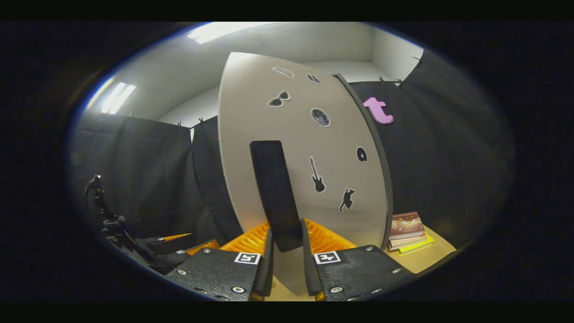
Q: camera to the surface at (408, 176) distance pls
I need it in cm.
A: That's 74.3 cm.
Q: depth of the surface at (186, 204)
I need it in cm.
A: Somewhere near 67.9 cm.
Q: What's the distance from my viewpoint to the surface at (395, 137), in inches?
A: The surface at (395, 137) sits about 31.6 in away.
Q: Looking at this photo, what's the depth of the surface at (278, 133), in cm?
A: Depth: 16.6 cm.
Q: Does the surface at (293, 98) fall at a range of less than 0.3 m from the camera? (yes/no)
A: yes
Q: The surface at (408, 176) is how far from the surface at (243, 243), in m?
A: 1.097 m
